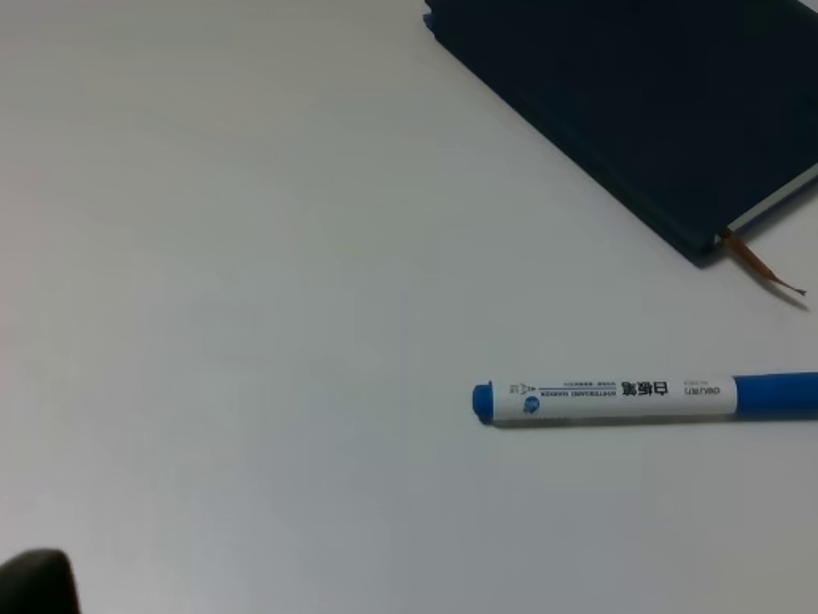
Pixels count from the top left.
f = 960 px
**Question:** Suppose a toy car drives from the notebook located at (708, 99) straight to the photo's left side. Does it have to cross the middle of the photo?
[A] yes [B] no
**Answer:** [A]

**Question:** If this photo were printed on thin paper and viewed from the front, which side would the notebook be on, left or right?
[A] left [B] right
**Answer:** [B]

